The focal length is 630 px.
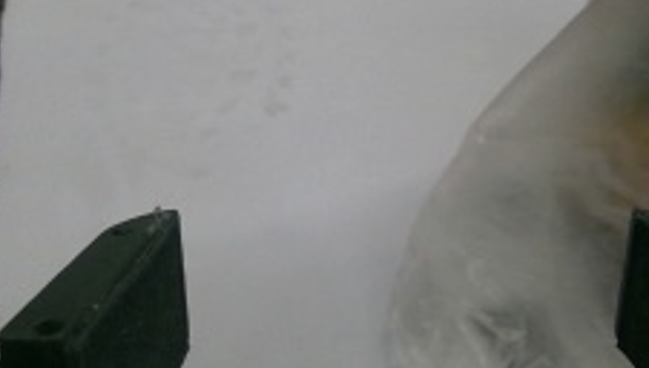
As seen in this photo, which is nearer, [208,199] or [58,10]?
[208,199]

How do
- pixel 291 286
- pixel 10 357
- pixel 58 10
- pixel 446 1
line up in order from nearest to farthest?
pixel 10 357 → pixel 291 286 → pixel 58 10 → pixel 446 1

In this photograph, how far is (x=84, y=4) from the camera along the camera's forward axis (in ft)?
1.140

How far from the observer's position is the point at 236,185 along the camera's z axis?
25.5 centimetres

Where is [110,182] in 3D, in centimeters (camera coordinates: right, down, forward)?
(-8.5, 0.0, 25.0)

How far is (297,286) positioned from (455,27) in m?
0.214

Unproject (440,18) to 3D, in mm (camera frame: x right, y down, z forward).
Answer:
(70, -98, 375)

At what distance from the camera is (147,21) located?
0.339 m

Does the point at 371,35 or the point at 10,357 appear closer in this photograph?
the point at 10,357

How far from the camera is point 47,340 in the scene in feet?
0.208

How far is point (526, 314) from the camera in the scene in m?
0.208

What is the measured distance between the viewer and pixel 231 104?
0.293 meters

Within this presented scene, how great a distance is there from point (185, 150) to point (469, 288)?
132 millimetres

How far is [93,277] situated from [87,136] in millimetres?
208

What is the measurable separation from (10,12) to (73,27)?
36 mm

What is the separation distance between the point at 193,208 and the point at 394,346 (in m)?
0.095

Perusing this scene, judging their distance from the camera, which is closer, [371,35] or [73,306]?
[73,306]

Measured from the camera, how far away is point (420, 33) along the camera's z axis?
35.9 centimetres

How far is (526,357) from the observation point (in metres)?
0.199

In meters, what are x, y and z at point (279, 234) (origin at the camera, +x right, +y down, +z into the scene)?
(-0.017, 0.019, 0.238)

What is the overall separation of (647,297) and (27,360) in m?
0.085

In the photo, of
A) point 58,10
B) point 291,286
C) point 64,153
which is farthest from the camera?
point 58,10

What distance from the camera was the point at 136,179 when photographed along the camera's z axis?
0.252 metres
